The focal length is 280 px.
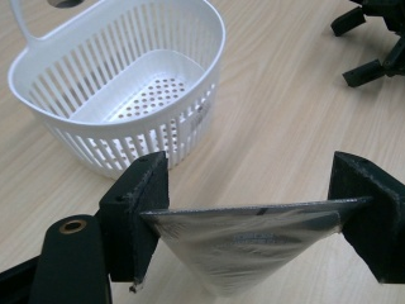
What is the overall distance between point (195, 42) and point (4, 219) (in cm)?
23.0

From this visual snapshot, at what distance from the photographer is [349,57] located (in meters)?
0.352

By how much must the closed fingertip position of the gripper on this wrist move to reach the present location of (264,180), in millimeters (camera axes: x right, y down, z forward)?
(40, 20, 149)

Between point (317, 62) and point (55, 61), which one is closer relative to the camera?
point (55, 61)

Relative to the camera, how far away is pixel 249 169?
268 millimetres

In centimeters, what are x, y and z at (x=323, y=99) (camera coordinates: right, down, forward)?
(14.4, -6.2, 31.5)

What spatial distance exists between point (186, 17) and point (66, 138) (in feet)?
0.504

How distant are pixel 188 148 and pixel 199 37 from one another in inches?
4.22

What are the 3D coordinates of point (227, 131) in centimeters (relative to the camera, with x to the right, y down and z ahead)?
(2.7, -2.2, 28.9)

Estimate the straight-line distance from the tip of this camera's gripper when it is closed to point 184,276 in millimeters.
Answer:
146

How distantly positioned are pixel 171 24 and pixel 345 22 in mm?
242

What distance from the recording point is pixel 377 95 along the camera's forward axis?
0.320 m

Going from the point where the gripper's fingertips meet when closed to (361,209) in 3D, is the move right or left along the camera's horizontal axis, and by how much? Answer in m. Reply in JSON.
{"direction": "right", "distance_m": 0.026}

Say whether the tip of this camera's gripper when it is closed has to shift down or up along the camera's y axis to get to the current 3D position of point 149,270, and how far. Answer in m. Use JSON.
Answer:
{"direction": "down", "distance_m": 0.087}

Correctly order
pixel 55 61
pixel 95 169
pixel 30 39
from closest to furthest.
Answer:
pixel 30 39 < pixel 55 61 < pixel 95 169

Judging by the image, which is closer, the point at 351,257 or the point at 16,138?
the point at 351,257

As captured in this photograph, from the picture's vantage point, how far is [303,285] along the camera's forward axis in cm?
21.6

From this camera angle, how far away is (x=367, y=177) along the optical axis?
76 mm

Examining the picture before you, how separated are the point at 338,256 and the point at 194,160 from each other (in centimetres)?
15.6

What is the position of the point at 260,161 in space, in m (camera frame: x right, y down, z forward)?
(0.058, 0.010, 0.272)

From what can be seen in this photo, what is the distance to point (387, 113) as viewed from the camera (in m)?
0.306

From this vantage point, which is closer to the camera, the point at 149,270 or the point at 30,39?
the point at 30,39

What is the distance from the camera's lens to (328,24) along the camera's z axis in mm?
385

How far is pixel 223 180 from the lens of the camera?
10.28 inches

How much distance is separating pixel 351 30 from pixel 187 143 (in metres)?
0.313

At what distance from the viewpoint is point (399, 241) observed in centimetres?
6.4

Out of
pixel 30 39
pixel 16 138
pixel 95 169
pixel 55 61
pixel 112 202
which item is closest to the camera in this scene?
pixel 112 202
